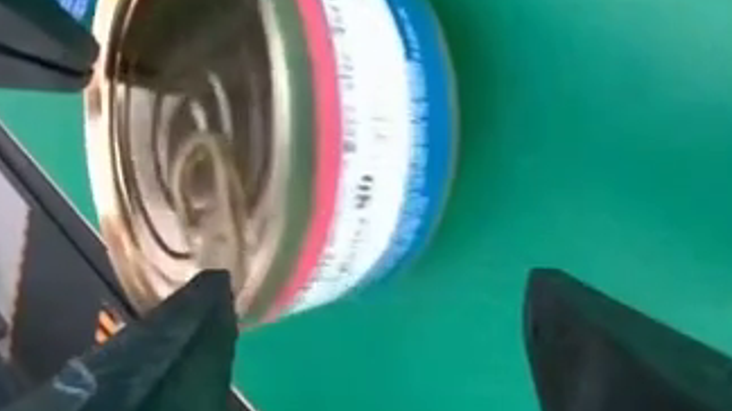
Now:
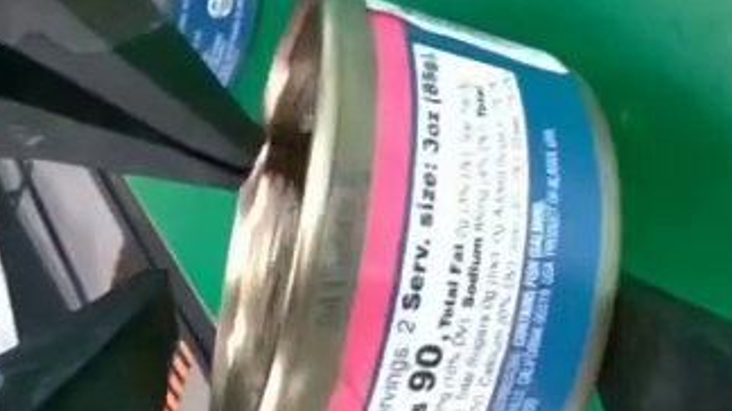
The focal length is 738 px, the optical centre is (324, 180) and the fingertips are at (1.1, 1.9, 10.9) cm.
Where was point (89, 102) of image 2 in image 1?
out of view
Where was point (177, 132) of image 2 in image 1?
[12, 40]
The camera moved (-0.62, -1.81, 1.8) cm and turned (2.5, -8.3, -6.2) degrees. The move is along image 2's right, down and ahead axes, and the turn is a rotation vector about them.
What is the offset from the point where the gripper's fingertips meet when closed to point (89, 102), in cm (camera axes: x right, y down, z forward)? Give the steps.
In image 1: out of view, so can't triangulate
Estimated depth: about 15.4 cm
Right of the camera = (x - centre x) * depth / focal length = (89 - 324) * 15.4 / 738 = -4.9 cm
Down from the camera = (y - centre y) * depth / focal length = (102 - 180) * 15.4 / 738 = -1.6 cm
From the fingertips = (right, down, depth) - fingertips = (-4.9, -1.6, 15.4) - (1.1, 1.9, 10.9) = (-6.0, -3.5, 4.5) cm
Would closing now pinch that exact spot? no
